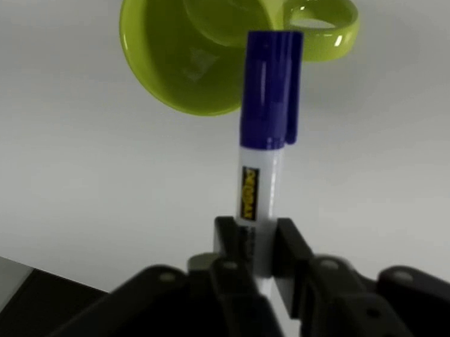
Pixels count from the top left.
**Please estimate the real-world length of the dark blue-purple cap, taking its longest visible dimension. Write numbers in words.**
Four centimetres

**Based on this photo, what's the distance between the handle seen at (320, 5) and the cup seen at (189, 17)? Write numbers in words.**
Nine centimetres

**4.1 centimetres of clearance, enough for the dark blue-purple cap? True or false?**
True

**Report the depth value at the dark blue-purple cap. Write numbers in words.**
Fourteen centimetres

